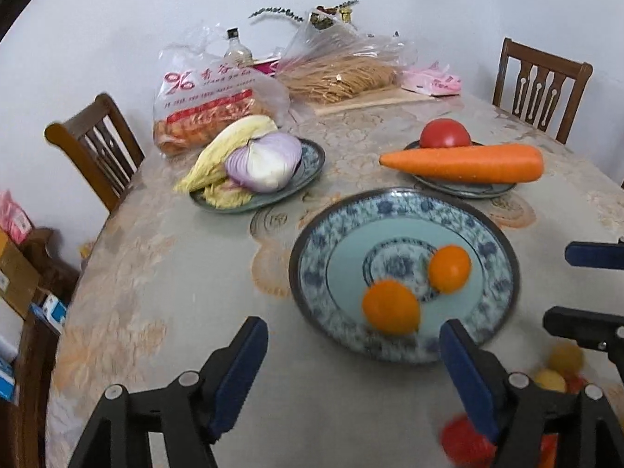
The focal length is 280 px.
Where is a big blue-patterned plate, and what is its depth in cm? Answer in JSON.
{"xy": [375, 234], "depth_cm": 24.6}
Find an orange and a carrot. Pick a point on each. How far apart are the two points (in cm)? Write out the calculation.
Orange: at (390, 307), depth ≈ 16.3 cm
Carrot: at (506, 163), depth ≈ 25.2 cm
Offset in the image plane ≈ 18.3 cm
Depth offset = 25.2 - 16.3 = 8.9 cm
Distance = √(offset in the image plane² + depth offset²) = √(18.3² + 8.9²) = 20.3 cm
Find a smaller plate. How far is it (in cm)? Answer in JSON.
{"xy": [313, 155], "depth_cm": 34.9}
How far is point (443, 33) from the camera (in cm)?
97.2
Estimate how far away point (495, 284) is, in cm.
19.2
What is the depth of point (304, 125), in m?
0.476
